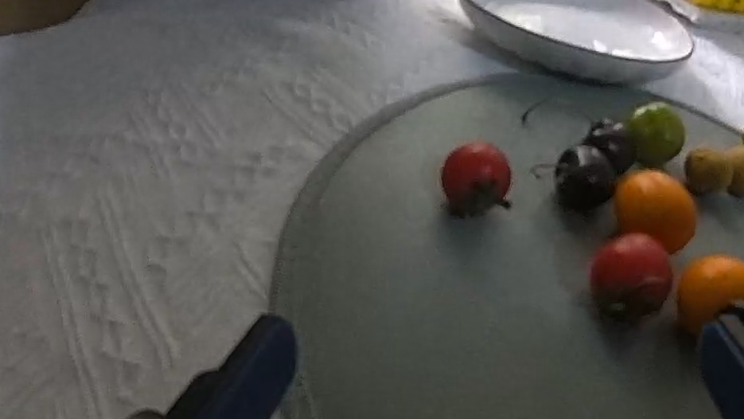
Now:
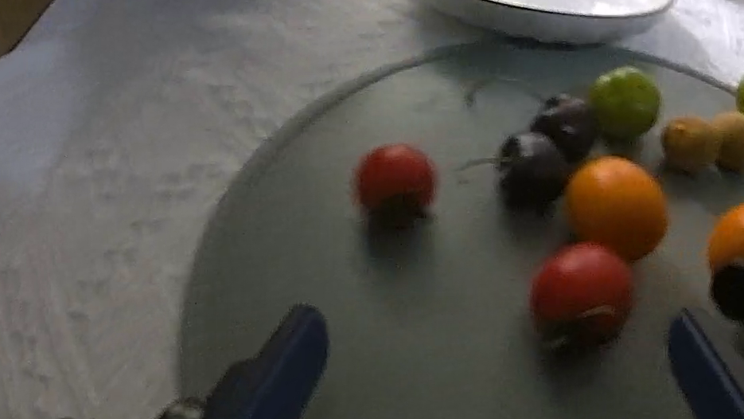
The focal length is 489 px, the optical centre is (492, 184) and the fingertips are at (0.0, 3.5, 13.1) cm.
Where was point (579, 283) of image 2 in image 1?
[633, 261]
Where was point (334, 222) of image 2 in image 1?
[416, 204]
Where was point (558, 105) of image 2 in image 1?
[604, 128]
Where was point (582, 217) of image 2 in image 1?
[627, 216]
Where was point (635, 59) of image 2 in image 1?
[657, 99]
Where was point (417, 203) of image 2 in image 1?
[497, 191]
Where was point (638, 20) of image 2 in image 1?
[662, 66]
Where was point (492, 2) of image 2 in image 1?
[542, 38]
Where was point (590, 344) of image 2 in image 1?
[639, 315]
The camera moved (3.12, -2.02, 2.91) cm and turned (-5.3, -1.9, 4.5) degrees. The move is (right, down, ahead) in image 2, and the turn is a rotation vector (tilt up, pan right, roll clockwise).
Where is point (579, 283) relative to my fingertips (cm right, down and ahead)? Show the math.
Same point in image 1: (633, 261)
Lens distortion: small
With the camera's turn undone = (633, 261) rotated by (5.3, 1.9, -4.5) degrees = (653, 204)
Parallax in y = 204 - 283 = -79 px
Pixels from centre = 204 - 184 = 20 px
Depth = (focal length × move down - pixels from centre × move ahead) / parallax = (489 × (-2.02) - 20 × 2.91) / (-79) = (-987.78 - 58.2) / (-79) = -1045.98 / (-79) = 13.2 cm
Right of the camera = (x - centre x) × depth / focal length = (579 - 492) × 13.2 / 489 = 2.3 cm
Down from the camera = (y - centre y) × depth / focal length = (283 - 184) × 13.2 / 489 = 2.7 cm
Offset = (right, down, depth) - fingertips = (2.3, 2.7, 13.2) - (0.0, 3.5, 13.1) = (2.3, -0.8, 0.1) cm
If I closed now, would that point be between the fingertips? maybe
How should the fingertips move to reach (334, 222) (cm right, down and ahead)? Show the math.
Same point in image 1: (416, 204)
Lens distortion: small
With the camera's turn undone = (416, 204) rotated by (5.3, 1.9, -4.5) degrees = (433, 164)
Parallax in x = 433 - 334 = 99 px
Pixels from centre = 433 - 492 = -59 px
Depth = (focal length × move right - pixels from centre × move ahead) / parallax = (489 × 3.12 - (-59) × 2.91) / 99 = (1525.68 - (-171.69)) / 99 = 1697.37 / 99 = 17.1 cm
Right of the camera ≈ -5.8 cm
Down from the camera ≈ 1.4 cm
Offset = (right, down, depth) - fingertips = (-5.8, 1.4, 17.1) - (0.0, 3.5, 13.1) = (-5.8, -2.1, 4.0) cm
If I closed now, would that point be between the fingertips? no
